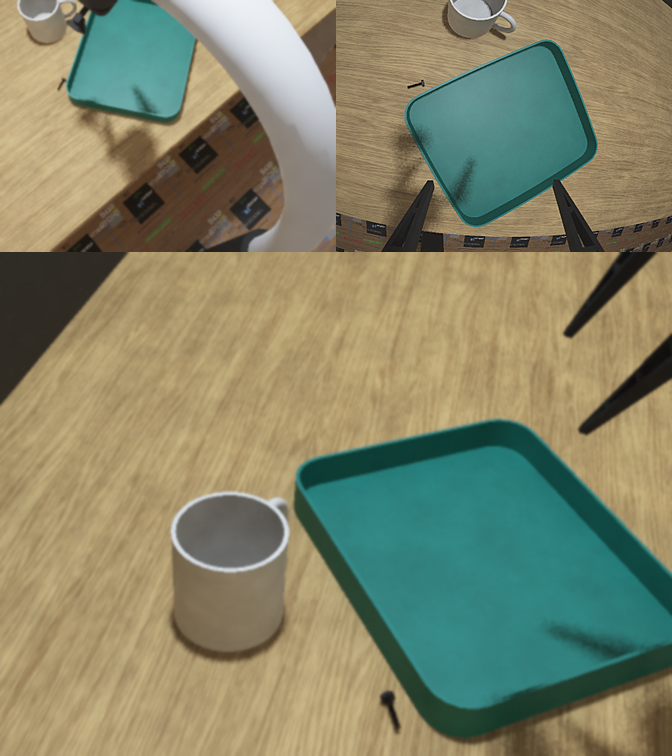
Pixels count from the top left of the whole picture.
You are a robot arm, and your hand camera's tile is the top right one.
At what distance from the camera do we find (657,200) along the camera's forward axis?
1.907ft

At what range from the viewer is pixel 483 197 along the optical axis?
0.418 m

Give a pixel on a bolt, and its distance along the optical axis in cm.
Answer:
(416, 84), 36.3 cm

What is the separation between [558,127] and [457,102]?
20.8 centimetres

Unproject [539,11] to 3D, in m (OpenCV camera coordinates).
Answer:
(0.076, -0.240, 0.418)

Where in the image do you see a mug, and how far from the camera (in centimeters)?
(477,3), 38.0 centimeters

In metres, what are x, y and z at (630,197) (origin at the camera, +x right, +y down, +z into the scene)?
(0.361, 0.207, 0.538)

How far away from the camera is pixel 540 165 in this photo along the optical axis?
444mm

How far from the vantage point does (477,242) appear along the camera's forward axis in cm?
135.8

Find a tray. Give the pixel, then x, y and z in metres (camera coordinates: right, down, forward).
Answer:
[503,131], at (-0.001, 0.011, 0.416)

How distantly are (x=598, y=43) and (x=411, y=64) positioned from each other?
0.410 meters

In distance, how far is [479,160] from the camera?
409mm

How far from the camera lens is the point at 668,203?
1.992ft

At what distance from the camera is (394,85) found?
1.176ft

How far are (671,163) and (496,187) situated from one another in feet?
1.956

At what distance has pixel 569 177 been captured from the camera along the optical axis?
47.0cm
